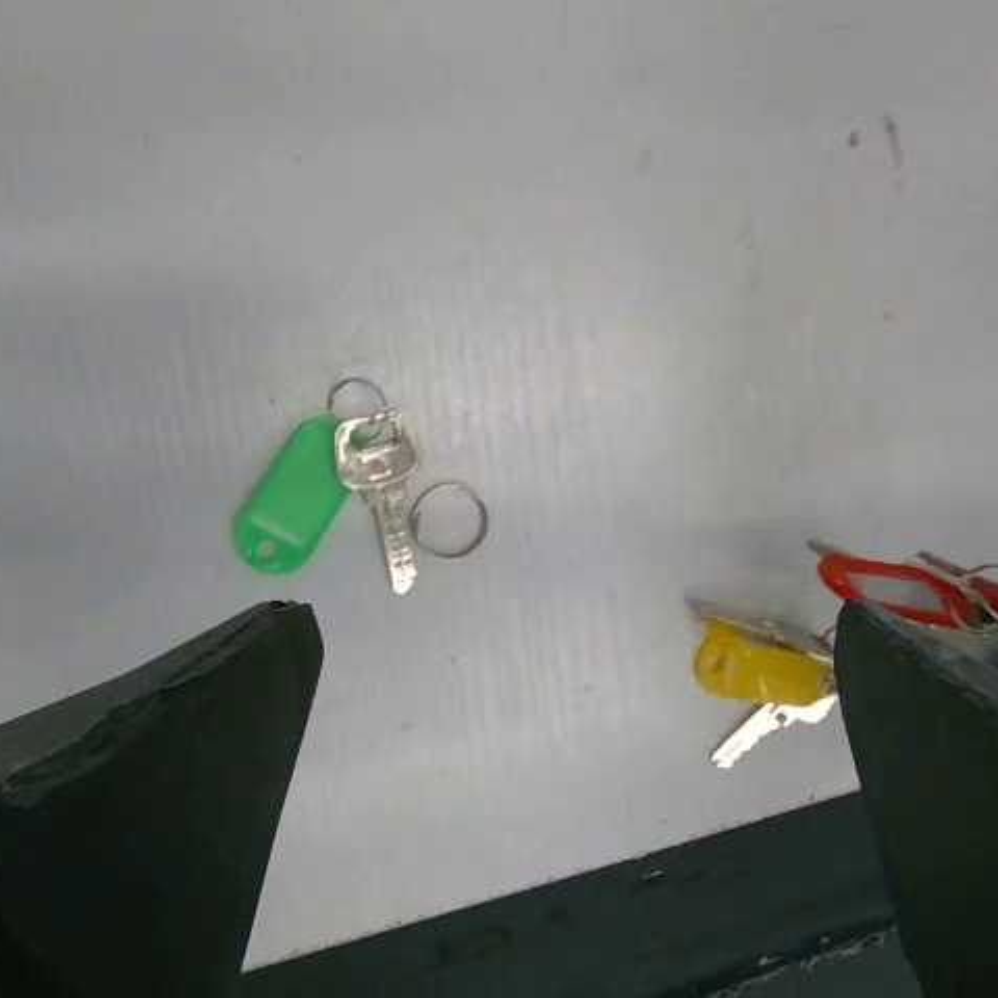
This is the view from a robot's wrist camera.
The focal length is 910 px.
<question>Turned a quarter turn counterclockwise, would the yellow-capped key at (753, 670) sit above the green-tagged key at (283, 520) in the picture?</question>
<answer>yes</answer>
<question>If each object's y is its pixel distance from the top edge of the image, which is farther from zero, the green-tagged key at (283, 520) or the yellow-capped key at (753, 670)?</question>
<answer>the yellow-capped key</answer>
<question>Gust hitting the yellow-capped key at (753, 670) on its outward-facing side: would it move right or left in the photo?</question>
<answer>left</answer>
